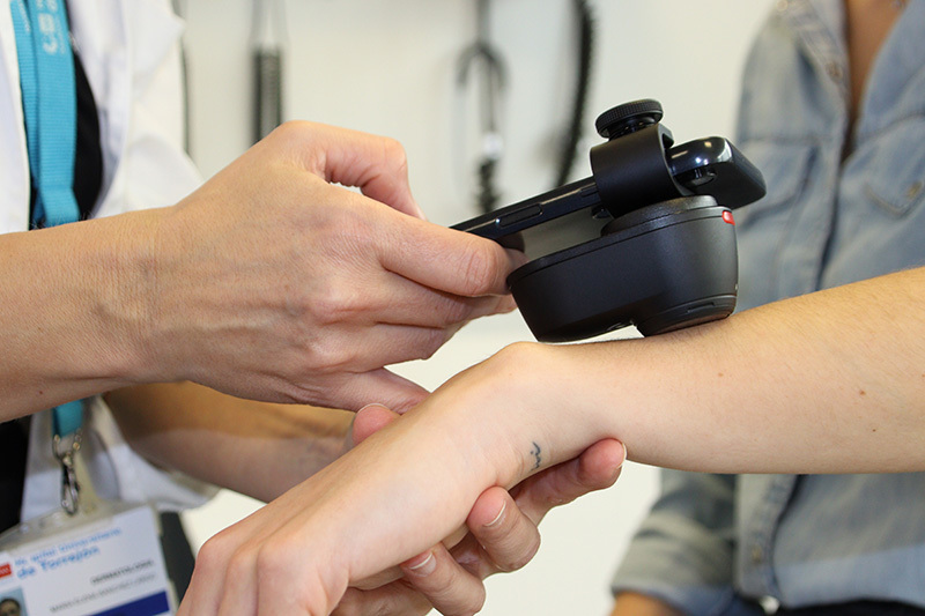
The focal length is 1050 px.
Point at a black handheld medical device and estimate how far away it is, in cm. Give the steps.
Pixel: (629, 234)
Endpoints: (513, 296), (754, 167)
Apparent size = √((754 - 513)² + (296 - 167)²) = 273 px
Real size ≈ 10.5 cm
Distance = focal length · real size / apparent size = 1050 · 10.5 / 273 = 40.4 cm
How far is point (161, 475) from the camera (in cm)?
59.0
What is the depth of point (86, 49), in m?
0.549
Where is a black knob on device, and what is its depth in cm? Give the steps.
Pixel: (628, 118)
Endpoints: (597, 128), (660, 106)
Apparent size = √((660 - 597)² + (128 - 106)²) = 67 px
Real size ≈ 2.7 cm
Distance = focal length · real size / apparent size = 1050 · 2.7 / 67 = 42.3 cm
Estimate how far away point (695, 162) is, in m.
0.398
